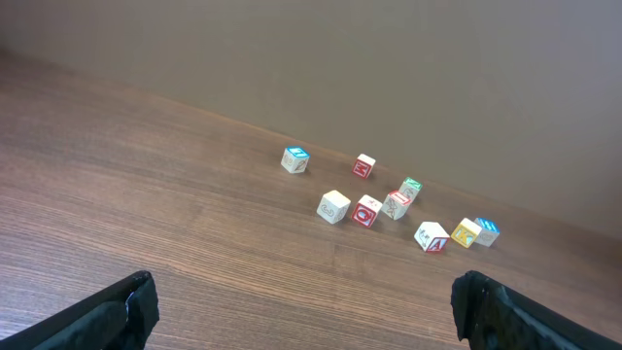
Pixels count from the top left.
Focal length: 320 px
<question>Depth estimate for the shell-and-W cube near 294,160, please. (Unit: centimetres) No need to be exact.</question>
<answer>50 centimeters</answer>
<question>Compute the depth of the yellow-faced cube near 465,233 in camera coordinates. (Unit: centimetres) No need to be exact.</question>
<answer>48 centimeters</answer>
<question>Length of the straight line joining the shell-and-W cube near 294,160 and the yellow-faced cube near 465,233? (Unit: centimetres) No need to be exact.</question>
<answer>28 centimeters</answer>
